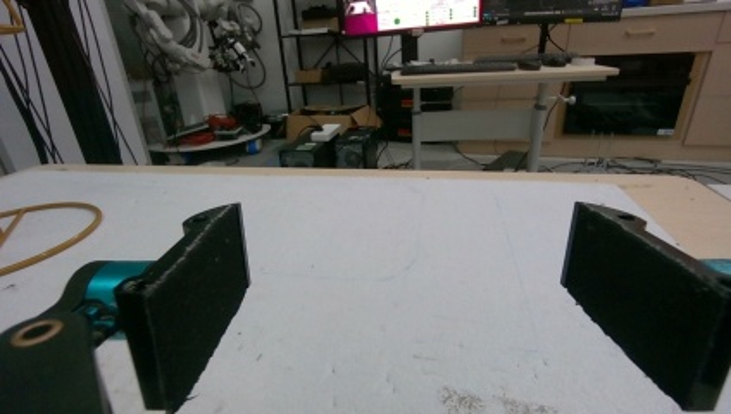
Along the viewing direction, how far away is the point at (421, 52)? 2.82 metres
What distance separates the point at (671, 363) from the camera? 0.07 metres
Now find how far the point at (454, 266) is from the point at (421, 52). 2.84 metres
What's the depth of the point at (712, 92) in this frame? 2.02 metres
I'm wondering how far the point at (712, 92) is from the point at (562, 318). 2.62 metres
Estimate depth: the point at (342, 61). 3.18 metres
Depth estimate for the point at (562, 318), please. 0.22 metres
